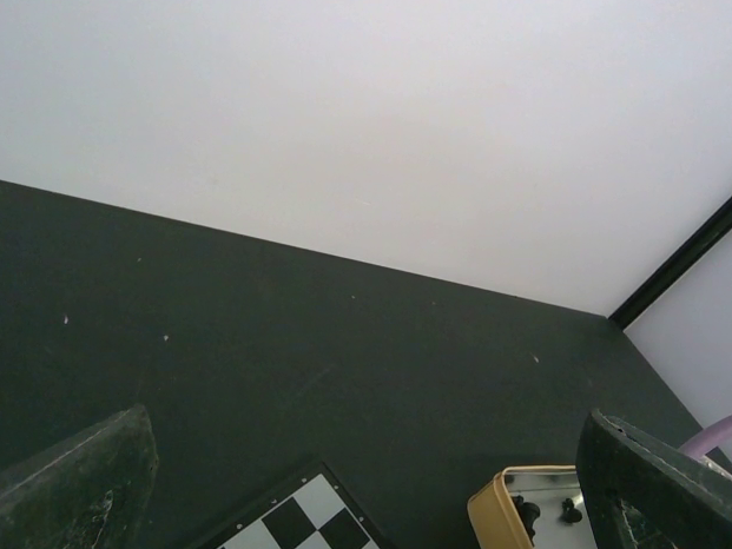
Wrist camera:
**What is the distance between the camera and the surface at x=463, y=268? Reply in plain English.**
Relative to the camera, the surface at x=463, y=268 sits at a depth of 78.0cm.

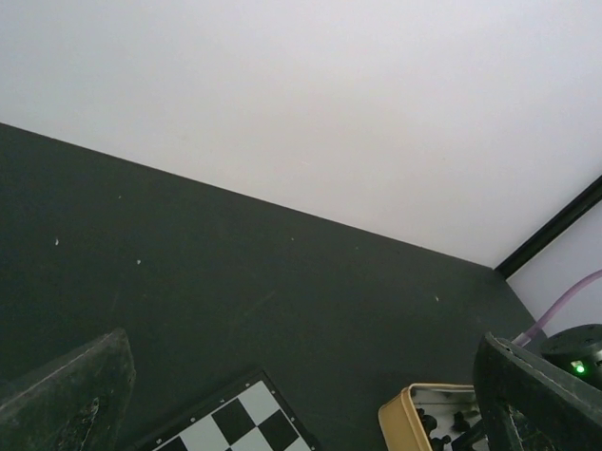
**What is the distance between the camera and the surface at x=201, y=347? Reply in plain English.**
Relative to the camera, the surface at x=201, y=347 sits at a depth of 38.8cm.

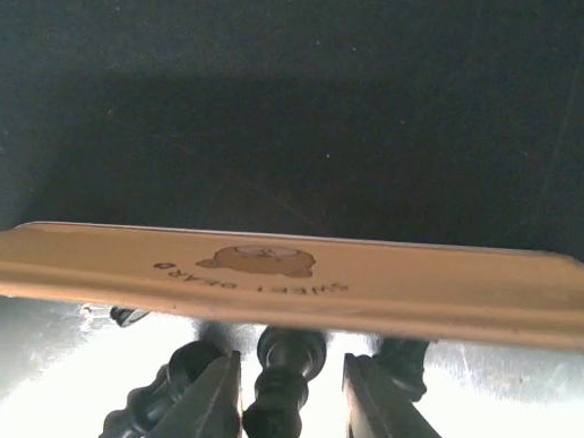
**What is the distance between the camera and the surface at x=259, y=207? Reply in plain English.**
Relative to the camera, the surface at x=259, y=207 sits at a depth of 12.4cm.

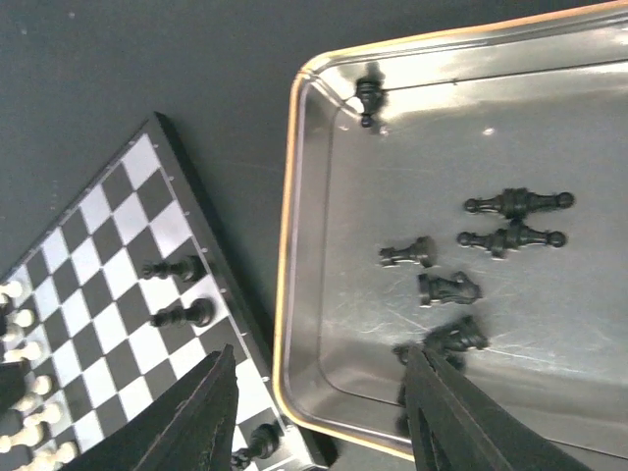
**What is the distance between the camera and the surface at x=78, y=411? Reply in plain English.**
Relative to the camera, the surface at x=78, y=411 sits at a depth of 31.6cm.

